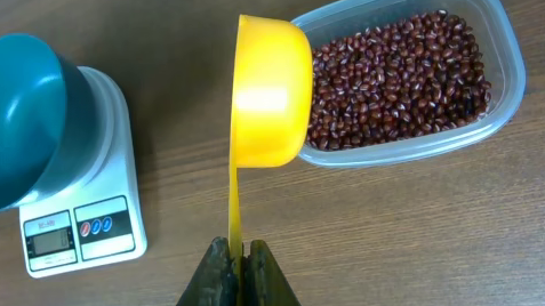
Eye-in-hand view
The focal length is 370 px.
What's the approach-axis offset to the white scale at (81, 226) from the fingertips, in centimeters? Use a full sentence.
The remaining forward travel before the fingers are even with the white scale at (81, 226) is 23.1 centimeters.
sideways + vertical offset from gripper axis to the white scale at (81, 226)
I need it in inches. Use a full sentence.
Aligning the claw with the white scale at (81, 226) in the tool frame takes 6.7 inches to the left and 7.4 inches down.
